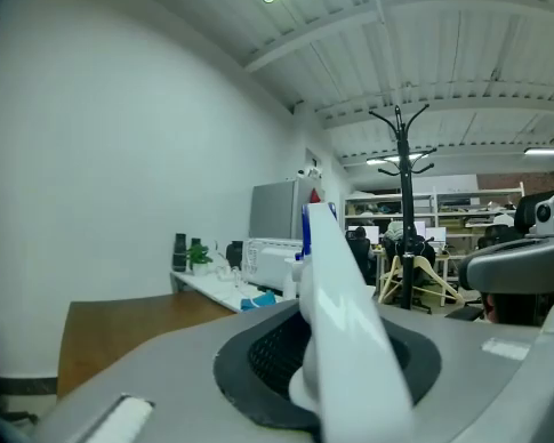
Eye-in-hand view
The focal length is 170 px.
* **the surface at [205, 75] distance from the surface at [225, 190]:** 3.2 feet.
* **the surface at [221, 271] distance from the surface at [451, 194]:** 12.2 feet.
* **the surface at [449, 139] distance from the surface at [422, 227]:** 5.7 feet.
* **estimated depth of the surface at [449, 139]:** 6.1 feet.
